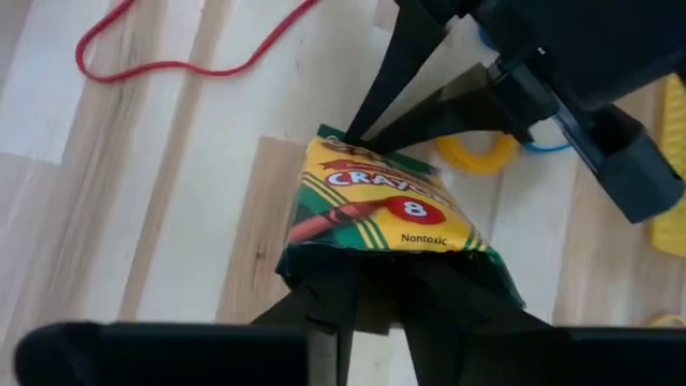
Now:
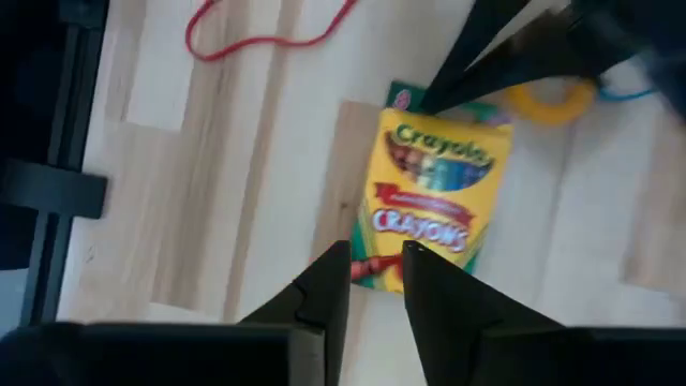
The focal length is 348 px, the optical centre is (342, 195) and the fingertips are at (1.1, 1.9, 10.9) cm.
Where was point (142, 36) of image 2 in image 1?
[19, 43]
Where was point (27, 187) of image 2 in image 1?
out of view
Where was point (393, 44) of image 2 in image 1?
[321, 83]
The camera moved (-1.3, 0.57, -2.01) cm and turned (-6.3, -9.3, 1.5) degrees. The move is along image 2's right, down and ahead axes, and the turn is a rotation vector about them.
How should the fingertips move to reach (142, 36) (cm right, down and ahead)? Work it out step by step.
Match in image 1: (19, 43)
Lens distortion: small
With the camera's turn undone = (19, 43) rotated by (6.3, 9.3, -1.5) degrees = (95, 25)
Disparity in x = 95 - 142 = -47 px
Pixels from centre = 95 - 342 = -247 px
Depth = (focal length * move right - pixels from centre * move ahead) / disparity = (348 * (-1.3) - (-247) * (-2.01)) / (-47) = (-452.4 - 496.47) / (-47) = -948.87 / (-47) = 20.2 cm
Right of the camera: about -11.8 cm
Down from the camera: about -9.3 cm
Offset = (right, down, depth) - fingertips = (-11.8, -9.3, 20.2) - (1.1, 1.9, 10.9) = (-12.9, -11.2, 9.3) cm
Is that point where the fingertips would close? no
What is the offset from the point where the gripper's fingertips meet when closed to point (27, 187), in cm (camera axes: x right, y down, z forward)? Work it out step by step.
Match in image 1: out of view, so can't triangulate
Depth: about 19.6 cm
Right of the camera: about -18.0 cm
Down from the camera: about -0.5 cm
Offset = (right, down, depth) - fingertips = (-18.0, -0.5, 19.6) - (1.1, 1.9, 10.9) = (-19.1, -2.4, 8.7) cm
Is that point where the fingertips would close? no
